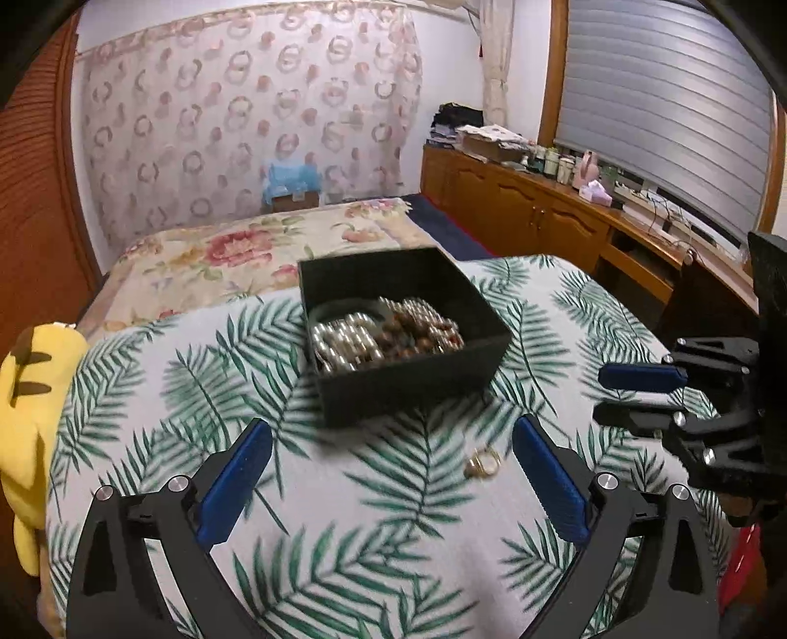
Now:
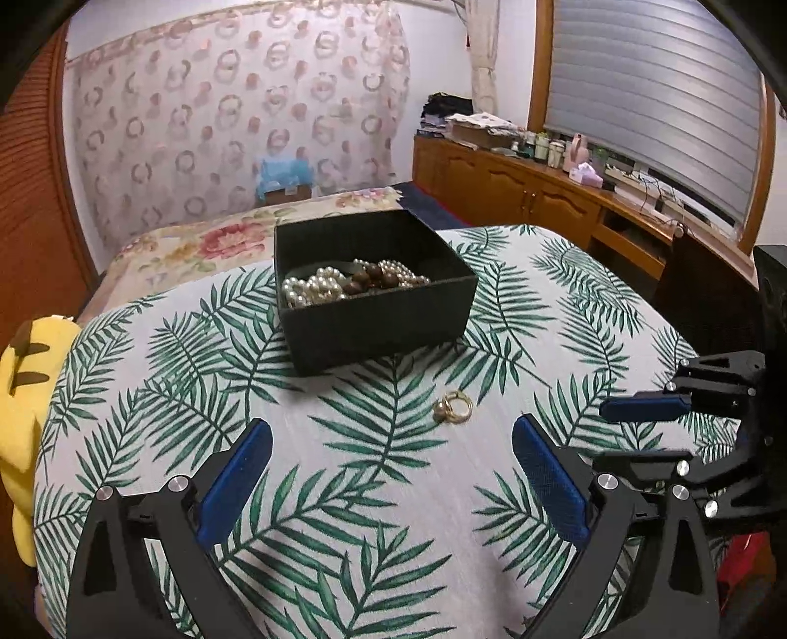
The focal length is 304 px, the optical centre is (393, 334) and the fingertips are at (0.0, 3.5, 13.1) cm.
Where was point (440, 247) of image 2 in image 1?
[469, 292]
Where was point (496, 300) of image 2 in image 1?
[519, 345]
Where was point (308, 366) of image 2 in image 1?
[338, 418]
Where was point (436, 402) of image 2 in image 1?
[466, 458]
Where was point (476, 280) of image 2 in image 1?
[510, 339]
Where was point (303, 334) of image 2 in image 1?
[338, 394]
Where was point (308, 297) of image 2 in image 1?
[339, 350]
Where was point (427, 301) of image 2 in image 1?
[460, 360]
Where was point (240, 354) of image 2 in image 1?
[264, 400]
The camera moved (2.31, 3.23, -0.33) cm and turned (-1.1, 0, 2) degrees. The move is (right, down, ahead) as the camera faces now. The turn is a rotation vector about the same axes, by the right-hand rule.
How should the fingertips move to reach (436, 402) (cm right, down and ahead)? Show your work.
Same point in image 1: (466, 458)
Lens distortion: too large to triangulate
Depth by eye ≈ 18.6 cm
Right of the camera ≈ 2.7 cm
Down from the camera ≈ 4.3 cm
From the fingertips = (right, down, depth) − fingertips = (2.7, 4.3, 18.6) − (0.0, 3.5, 13.1) = (2.7, 0.8, 5.5) cm
Between the fingers? no
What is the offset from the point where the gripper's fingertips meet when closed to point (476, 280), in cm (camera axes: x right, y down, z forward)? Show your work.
Same point in image 1: (510, 339)
Lens distortion: small
Without the rotation = (510, 339) rotated by (1.1, 0, -2) degrees = (510, 329)
Parallax in y = 329 − 280 = 49 px
Pixels from centre = 329 − 334 = -5 px
Depth = (focal length × move down − pixels from centre × move ahead) ÷ parallax = (304 × 3.23 − (-5) × (-0.33)) ÷ 49 = (981.92 − 1.65) ÷ 49 = 980.27 ÷ 49 = 20.0 cm
Right of the camera ≈ 5.7 cm
Down from the camera ≈ -3.7 cm
From the fingertips = (right, down, depth) − fingertips = (5.7, -3.7, 20.0) − (0.0, 3.5, 13.1) = (5.7, -7.2, 6.9) cm
Between the fingers? no
